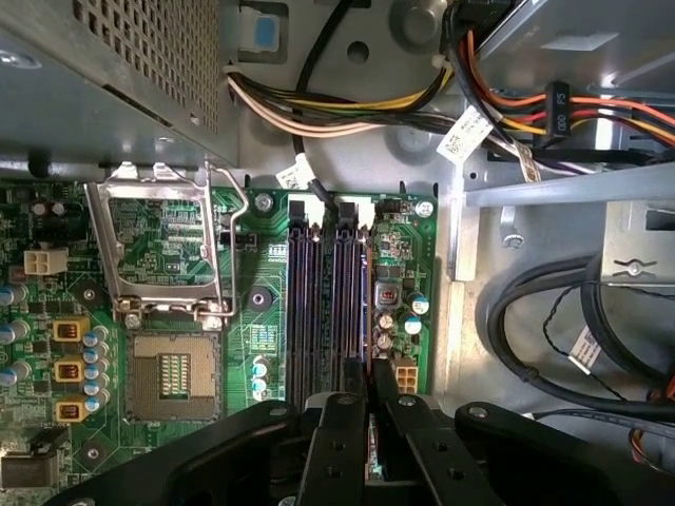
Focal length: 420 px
I want to know how far the surface at [141, 292] is from the camera. Tell me briefly.

Looks like 17.9 cm.

So how far away from us is the surface at [222, 381] in this picture? Tell me briefly.

Roughly 19.3 cm.

What's the depth to the surface at [239, 61]? Tell me briefly.

About 18.7 cm.

Which lies at a shorter distance from the camera: the surface at [361, 153] or the surface at [475, 482]? Tell me briefly.

Looks like the surface at [475, 482].

Can you tell me which is farther away, the surface at [173, 168] or the surface at [131, 441]? Tell me briefly.

the surface at [131, 441]

